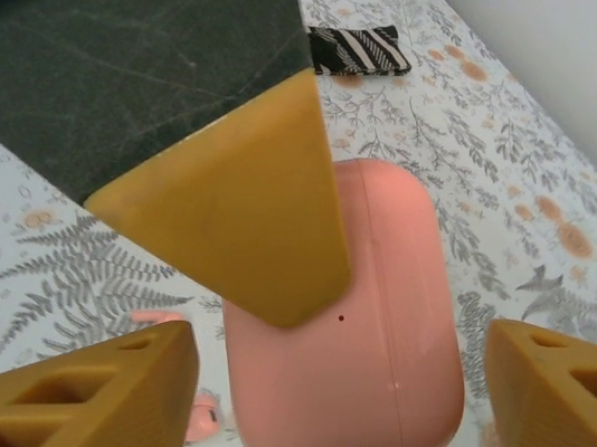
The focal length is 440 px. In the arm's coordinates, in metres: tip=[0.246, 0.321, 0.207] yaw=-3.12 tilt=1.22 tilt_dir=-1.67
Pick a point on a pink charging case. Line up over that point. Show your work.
Pink charging case: at (366, 377)
Going straight down, the gripper lands at: (341, 343)
Offset right in the image ≈ 0.001 m
Offset up in the image ≈ -0.011 m
Image right, in the arm's axes = (cos(yaw), sin(yaw)) = (cos(-3.12), sin(-3.12)) = (-1.000, -0.022)
Image up, in the arm's axes = (-sin(yaw), cos(yaw)) = (0.022, -1.000)
Move = offset right × image right + offset up × image up = 0.001 × (-1.000, -0.022) + (-0.011) × (0.022, -1.000) = (-0.001, 0.011) m
Goal = tip + move = (0.246, 0.321) + (-0.001, 0.011) = (0.245, 0.332) m
Distance to move = √((-0.001)² + 0.011²) = 0.011 m
Lined up before the move (within 0.02 m)? 0.011 < 0.02, so yes
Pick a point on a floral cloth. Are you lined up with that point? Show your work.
Floral cloth: at (547, 248)
Going straight down, the gripper lands at: (341, 343)
Offset right in the image ≈ 0.270 m
Offset up in the image ≈ 0.197 m
Image right, in the arm's axes = (cos(yaw), sin(yaw)) = (cos(-3.12), sin(-3.12)) = (-1.000, -0.022)
Image up, in the arm's axes = (-sin(yaw), cos(yaw)) = (0.022, -1.000)
Move = offset right × image right + offset up × image up = 0.270 × (-1.000, -0.022) + 0.197 × (0.022, -1.000) = (-0.266, -0.203) m
Goal = tip + move = (0.246, 0.321) + (-0.266, -0.203) = (-0.020, 0.118) m
Distance to move = √((-0.266)² + (-0.203)²) = 0.335 m
Lined up (within 0.02 m)? 0.335 ≥ 0.02, so no
